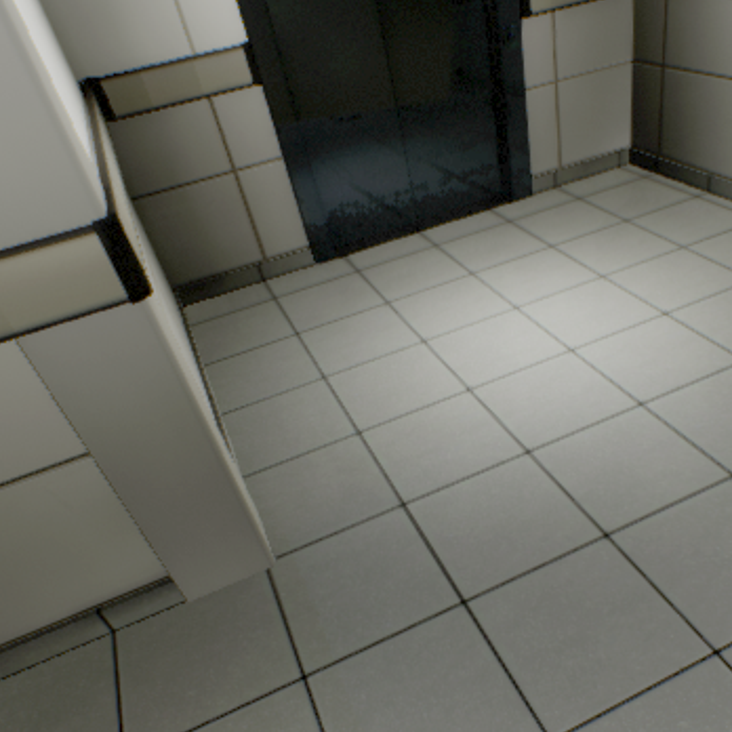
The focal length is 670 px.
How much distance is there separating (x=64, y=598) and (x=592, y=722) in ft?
5.10

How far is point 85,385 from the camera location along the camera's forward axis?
178 cm

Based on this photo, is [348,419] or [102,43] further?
[102,43]

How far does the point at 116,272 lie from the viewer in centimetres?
168

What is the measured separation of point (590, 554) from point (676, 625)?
0.35m

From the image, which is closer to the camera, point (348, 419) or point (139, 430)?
point (139, 430)

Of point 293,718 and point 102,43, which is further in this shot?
point 102,43

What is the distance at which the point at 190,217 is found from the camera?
4022 mm

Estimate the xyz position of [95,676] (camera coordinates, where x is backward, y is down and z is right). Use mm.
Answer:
(-1998, 930, -794)

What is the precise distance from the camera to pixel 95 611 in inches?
82.4

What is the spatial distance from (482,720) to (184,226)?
3200 mm

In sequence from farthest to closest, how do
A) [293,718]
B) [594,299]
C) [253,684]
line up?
[594,299] → [253,684] → [293,718]

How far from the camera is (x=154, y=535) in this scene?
6.63ft

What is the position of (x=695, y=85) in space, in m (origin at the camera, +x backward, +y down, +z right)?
(-3.94, -1.57, 1.90)

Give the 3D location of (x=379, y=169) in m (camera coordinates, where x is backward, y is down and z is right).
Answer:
(-4.33, -1.13, 0.12)

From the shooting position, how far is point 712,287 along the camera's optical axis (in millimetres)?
3104

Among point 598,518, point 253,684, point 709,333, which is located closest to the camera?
point 253,684

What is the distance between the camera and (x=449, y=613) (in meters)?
1.87

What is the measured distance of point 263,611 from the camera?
205 centimetres

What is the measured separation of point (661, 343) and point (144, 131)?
108 inches

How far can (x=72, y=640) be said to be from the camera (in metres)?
2.10

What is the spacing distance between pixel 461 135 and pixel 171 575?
10.8 ft

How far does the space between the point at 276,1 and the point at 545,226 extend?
70.8 inches
